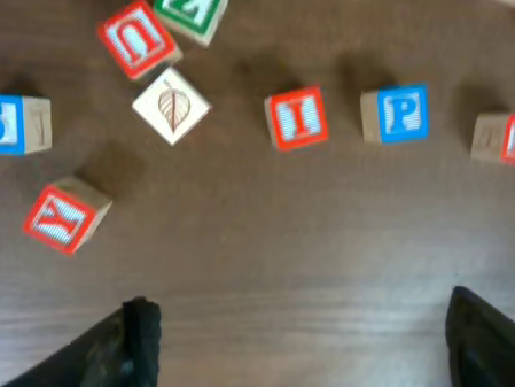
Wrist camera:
To move the tilted red block @ (67, 216) toward the frame edge it is already nearest, should the wrist yaw right or left? right
If a robot that mixes up left and right were told to grab the one on the right in this view, which of the tilted red block @ (67, 216) or the leaf block @ (171, 107) would it grab? the tilted red block
